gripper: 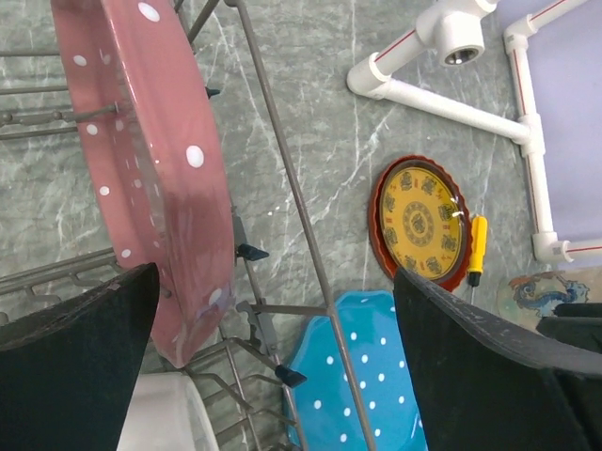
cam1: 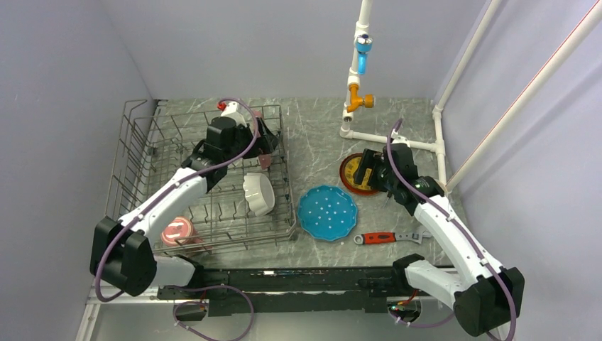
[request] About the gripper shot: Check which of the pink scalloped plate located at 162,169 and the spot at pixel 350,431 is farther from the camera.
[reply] spot at pixel 350,431
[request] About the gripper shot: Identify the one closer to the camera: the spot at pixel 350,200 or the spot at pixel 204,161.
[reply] spot at pixel 204,161
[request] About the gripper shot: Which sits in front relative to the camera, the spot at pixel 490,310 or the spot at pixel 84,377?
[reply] spot at pixel 84,377
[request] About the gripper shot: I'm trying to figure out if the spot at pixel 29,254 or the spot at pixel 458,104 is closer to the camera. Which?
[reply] spot at pixel 29,254
